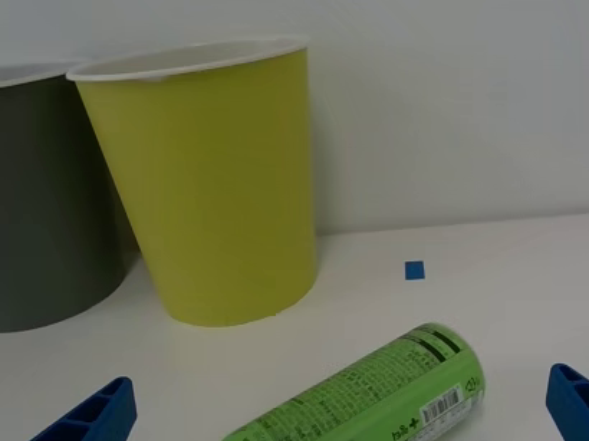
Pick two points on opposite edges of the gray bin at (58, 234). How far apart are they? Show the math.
Real size ≈ 26.0 cm
Edges: (62, 63), (62, 319)
Apparent size = 319 - 63 = 256 px
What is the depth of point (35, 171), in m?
0.48
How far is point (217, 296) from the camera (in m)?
0.50
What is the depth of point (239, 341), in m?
0.49
